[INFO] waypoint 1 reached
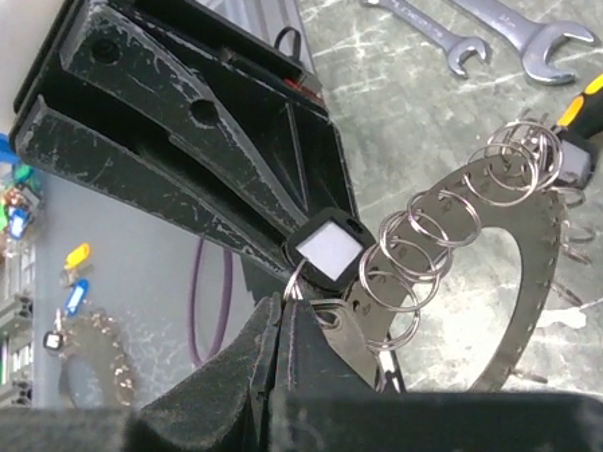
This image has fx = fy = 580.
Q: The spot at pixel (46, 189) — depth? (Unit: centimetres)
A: 85.9
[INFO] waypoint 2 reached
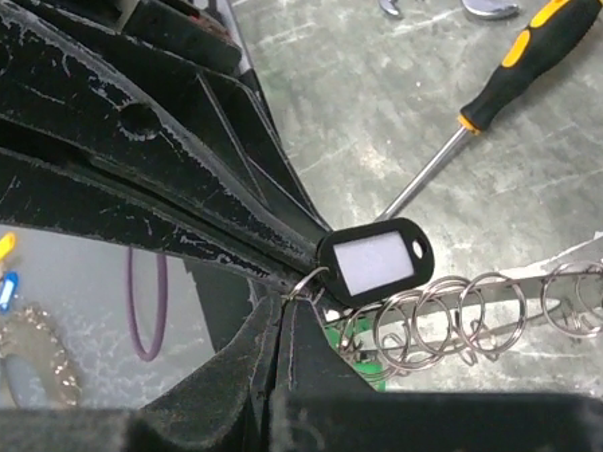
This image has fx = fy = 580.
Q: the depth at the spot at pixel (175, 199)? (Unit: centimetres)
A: 14.3
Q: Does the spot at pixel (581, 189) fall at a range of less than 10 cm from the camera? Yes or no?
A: No
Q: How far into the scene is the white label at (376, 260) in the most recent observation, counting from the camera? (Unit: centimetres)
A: 16.1
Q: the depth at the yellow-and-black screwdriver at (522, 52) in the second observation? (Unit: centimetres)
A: 33.8
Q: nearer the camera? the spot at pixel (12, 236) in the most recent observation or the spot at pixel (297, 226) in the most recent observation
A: spot at pixel (297, 226) in the most recent observation
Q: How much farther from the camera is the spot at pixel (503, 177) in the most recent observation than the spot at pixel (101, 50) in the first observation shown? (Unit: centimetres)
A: 19.1
